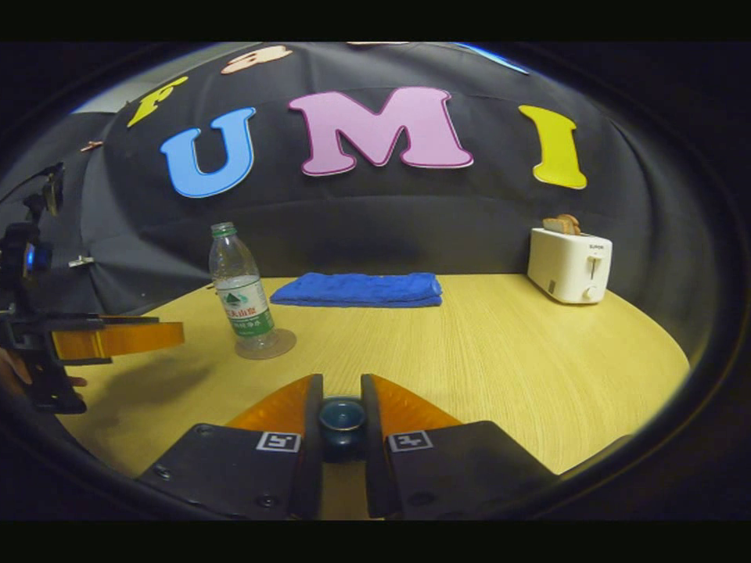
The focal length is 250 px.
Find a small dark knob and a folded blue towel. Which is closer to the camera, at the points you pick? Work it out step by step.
Small dark knob: at (341, 414), depth ~ 10.2 cm
Folded blue towel: at (358, 288), depth ~ 54.7 cm
Compare the depths: 10.2 < 54.7
Closer: small dark knob
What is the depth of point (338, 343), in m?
0.374
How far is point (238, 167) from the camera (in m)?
0.539
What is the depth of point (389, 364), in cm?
30.7
